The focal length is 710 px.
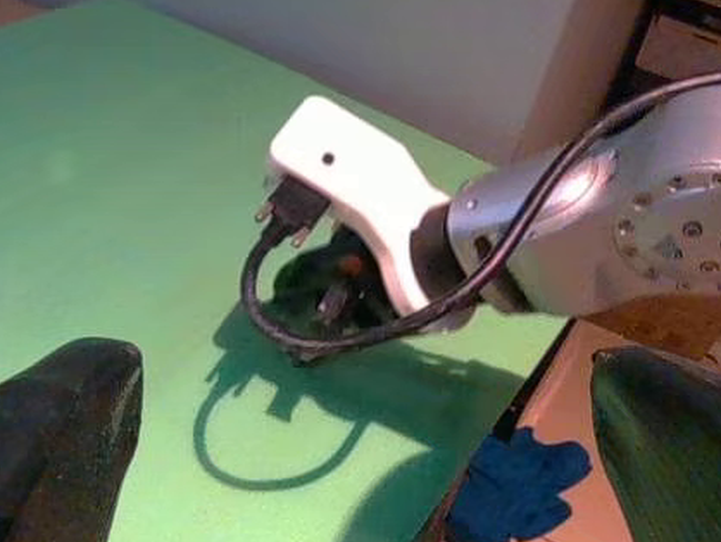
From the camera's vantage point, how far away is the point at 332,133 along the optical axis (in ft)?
0.954

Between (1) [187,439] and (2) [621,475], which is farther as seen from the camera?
(1) [187,439]

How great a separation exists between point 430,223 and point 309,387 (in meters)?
0.133

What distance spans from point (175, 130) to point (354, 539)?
36.1 centimetres

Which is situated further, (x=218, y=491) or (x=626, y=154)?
(x=218, y=491)

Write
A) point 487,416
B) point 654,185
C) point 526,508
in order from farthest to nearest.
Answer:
point 526,508 > point 487,416 > point 654,185

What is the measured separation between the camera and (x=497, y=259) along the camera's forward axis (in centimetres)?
25.3

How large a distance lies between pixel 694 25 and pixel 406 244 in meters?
0.768

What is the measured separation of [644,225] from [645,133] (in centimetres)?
3.1

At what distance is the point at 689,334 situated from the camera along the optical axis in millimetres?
1068

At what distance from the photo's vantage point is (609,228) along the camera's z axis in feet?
0.794

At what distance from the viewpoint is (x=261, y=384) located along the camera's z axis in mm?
376

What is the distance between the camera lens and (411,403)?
1.271 feet

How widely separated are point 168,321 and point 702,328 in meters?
0.905

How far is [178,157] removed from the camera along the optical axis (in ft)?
1.713

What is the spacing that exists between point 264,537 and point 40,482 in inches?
10.62

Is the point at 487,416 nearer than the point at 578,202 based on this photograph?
No

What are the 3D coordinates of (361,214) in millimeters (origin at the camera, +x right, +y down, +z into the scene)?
(0, -22, 288)

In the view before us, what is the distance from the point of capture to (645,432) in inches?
3.48

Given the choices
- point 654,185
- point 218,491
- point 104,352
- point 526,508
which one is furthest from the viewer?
point 526,508

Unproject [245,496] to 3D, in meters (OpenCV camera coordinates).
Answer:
(-0.055, 0.108, 0.325)

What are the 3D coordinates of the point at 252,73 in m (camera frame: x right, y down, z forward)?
(-0.100, -0.181, 0.651)

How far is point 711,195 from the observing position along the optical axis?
21.7 centimetres
